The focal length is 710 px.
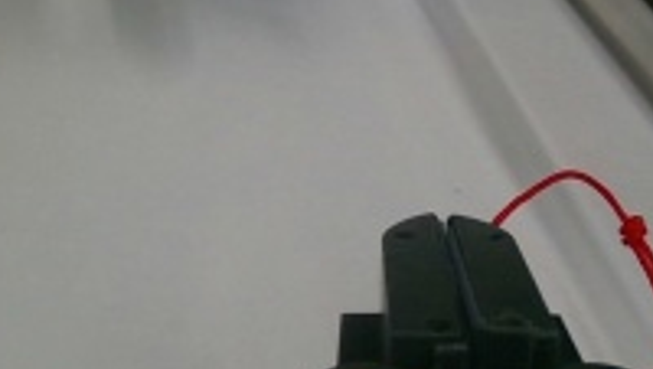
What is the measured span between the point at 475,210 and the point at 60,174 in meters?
0.126

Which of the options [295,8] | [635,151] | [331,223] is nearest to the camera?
[331,223]

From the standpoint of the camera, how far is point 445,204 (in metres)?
0.220

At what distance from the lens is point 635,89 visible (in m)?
0.273

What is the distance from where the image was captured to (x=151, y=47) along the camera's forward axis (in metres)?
0.267

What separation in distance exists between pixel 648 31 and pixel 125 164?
22.8 centimetres

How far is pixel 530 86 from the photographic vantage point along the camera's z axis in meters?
0.270

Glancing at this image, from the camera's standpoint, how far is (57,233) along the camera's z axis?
202 millimetres

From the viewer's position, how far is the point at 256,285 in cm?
19.3

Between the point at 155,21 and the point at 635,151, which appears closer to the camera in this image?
the point at 635,151

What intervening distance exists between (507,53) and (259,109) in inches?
4.19

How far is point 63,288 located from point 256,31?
133 mm

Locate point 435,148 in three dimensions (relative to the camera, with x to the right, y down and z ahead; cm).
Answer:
(3.7, -1.2, 23.9)

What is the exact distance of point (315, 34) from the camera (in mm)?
283

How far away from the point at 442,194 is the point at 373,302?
0.049 metres

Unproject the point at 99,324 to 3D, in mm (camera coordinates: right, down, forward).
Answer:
(-57, 36, 181)

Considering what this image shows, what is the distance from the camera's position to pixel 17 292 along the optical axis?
0.187 m

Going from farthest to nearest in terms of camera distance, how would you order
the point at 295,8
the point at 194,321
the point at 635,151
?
the point at 295,8 > the point at 635,151 > the point at 194,321

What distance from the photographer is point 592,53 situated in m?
0.290

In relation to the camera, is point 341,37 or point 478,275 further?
point 341,37

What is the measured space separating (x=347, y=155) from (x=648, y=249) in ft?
0.325

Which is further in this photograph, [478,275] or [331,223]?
[331,223]

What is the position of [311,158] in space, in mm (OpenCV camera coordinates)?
(-4, -8, 231)
